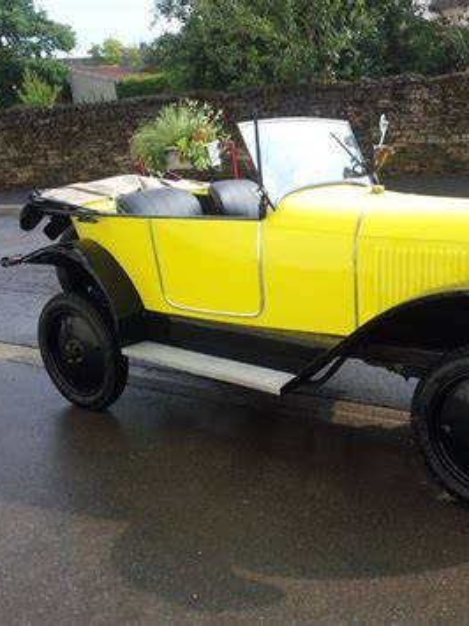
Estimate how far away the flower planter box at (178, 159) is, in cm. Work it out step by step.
Edge pixels: (166, 164), (192, 164)
True size ≈ 33.9 cm
Size in pixels = 192 - 166 = 26 px
Focal length ≈ 710 px
Depth = focal length × true size / size in pixels = 710 × 33.9 / 26 = 925.7 cm
